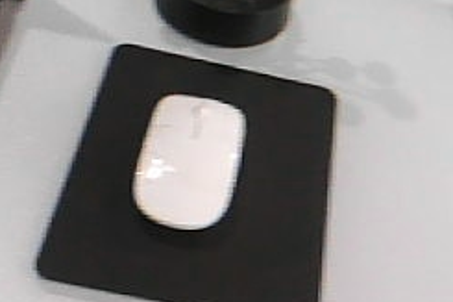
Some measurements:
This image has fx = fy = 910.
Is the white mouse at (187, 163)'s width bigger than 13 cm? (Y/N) N
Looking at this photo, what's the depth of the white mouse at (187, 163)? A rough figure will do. Somewhere near 55 cm.
